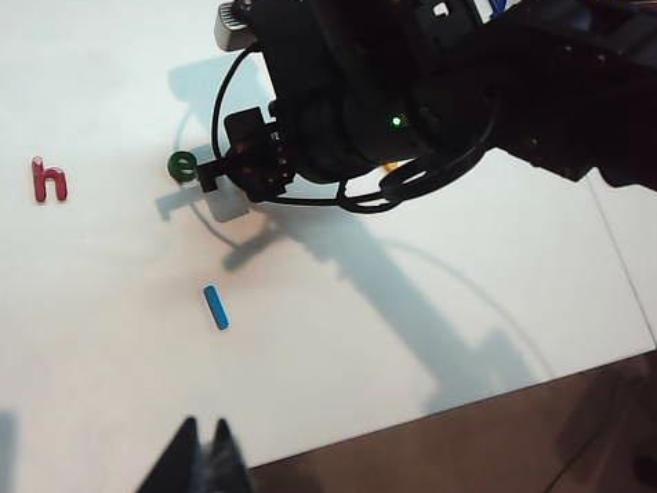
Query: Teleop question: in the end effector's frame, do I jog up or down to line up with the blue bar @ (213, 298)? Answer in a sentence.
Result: It's down.
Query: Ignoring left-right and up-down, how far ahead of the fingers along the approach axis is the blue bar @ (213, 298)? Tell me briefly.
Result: 0.286 m more.
